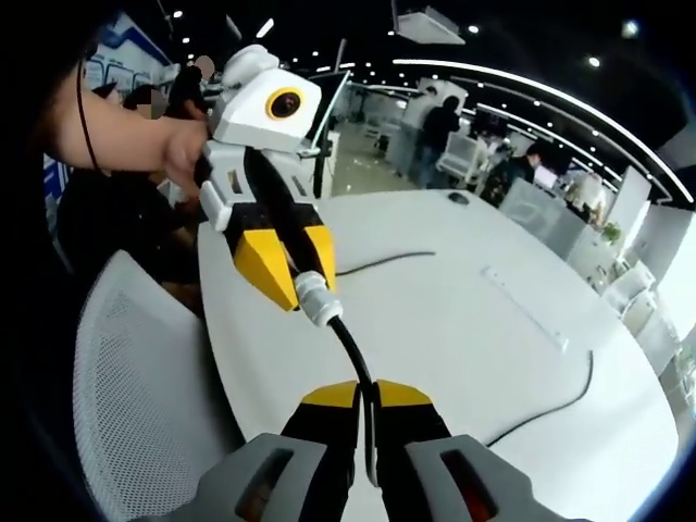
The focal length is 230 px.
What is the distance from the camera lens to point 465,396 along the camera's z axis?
271 millimetres

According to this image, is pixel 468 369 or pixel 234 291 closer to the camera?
pixel 468 369

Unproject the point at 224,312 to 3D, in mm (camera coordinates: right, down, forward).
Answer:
(-209, 66, 313)

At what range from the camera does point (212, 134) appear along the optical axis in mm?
117

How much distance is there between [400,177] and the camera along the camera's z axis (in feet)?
11.459

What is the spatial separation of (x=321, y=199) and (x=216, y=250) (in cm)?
34.7

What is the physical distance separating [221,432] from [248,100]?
1.084ft

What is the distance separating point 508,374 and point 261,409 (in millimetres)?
379

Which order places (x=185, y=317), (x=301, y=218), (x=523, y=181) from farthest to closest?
1. (x=523, y=181)
2. (x=185, y=317)
3. (x=301, y=218)

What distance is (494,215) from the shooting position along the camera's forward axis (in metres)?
0.885

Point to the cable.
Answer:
(351, 342)

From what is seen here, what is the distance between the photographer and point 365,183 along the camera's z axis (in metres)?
2.966

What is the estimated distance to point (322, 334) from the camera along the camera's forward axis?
12.68 inches

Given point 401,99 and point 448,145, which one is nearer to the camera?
point 448,145

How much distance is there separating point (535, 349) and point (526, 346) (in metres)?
0.027

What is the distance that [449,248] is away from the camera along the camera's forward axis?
569 millimetres

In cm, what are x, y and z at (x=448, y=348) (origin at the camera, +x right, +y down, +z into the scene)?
(14.4, 12.5, 33.4)

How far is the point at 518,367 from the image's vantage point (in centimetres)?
31.4
